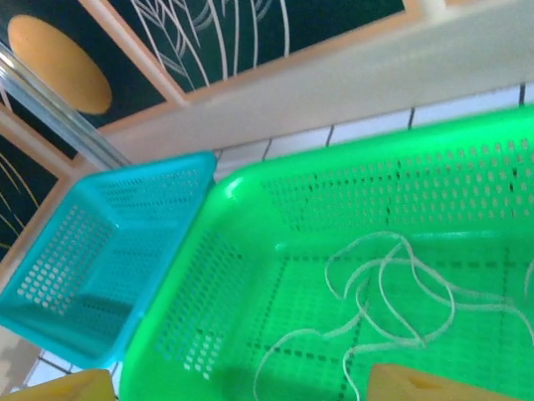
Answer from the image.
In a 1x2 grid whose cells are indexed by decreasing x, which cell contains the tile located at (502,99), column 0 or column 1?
column 0

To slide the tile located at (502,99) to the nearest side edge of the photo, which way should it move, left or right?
right

